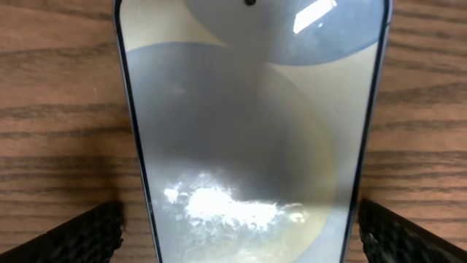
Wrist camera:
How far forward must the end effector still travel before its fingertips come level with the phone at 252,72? Counting only the direction the gripper points, the phone at 252,72 is ahead of the jaw tips by 0.7 centimeters.
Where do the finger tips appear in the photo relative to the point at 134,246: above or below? The finger tips appear above the point at 134,246 in the photo.
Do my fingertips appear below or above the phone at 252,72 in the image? The fingertips appear below the phone at 252,72 in the image.
